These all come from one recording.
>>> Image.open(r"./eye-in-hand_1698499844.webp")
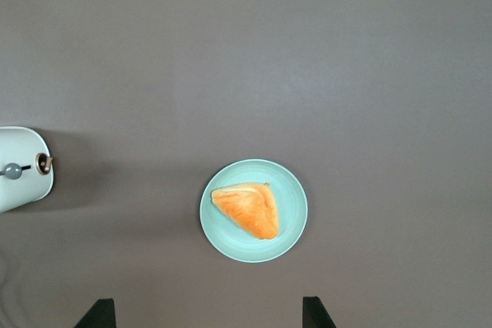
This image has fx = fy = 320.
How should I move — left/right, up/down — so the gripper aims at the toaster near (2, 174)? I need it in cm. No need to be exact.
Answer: left: 32; up: 3
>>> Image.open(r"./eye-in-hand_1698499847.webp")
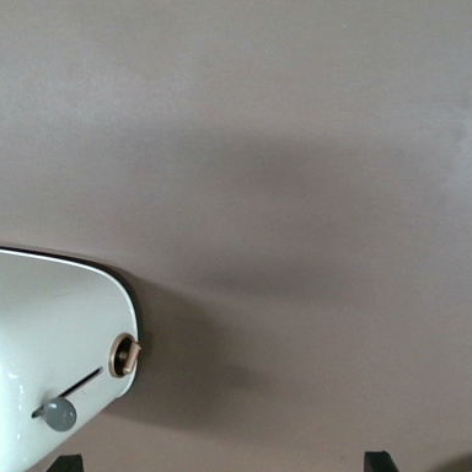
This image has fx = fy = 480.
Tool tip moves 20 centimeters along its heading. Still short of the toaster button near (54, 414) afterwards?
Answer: no
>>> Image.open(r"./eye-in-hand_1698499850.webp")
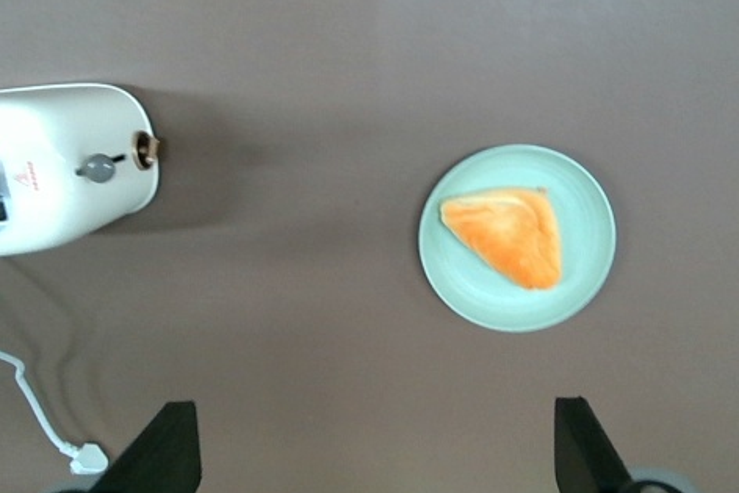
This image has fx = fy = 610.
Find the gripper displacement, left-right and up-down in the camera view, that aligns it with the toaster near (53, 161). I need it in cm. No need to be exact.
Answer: left: 28; up: 3
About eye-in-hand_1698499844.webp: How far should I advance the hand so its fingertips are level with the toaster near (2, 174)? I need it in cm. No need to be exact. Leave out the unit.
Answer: 30
